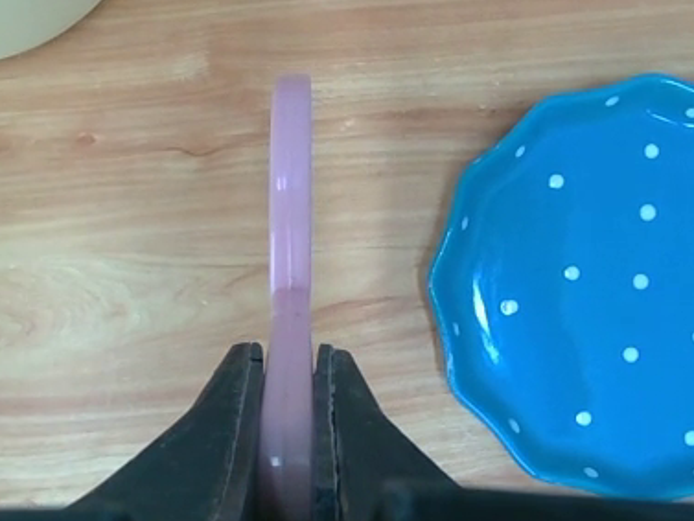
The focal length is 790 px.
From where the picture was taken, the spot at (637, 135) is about 39 centimeters away.
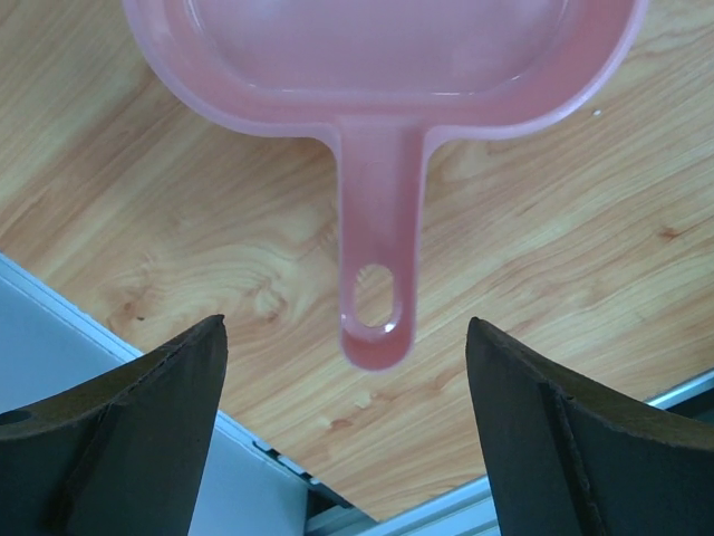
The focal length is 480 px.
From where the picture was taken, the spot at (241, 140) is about 17 centimeters away.
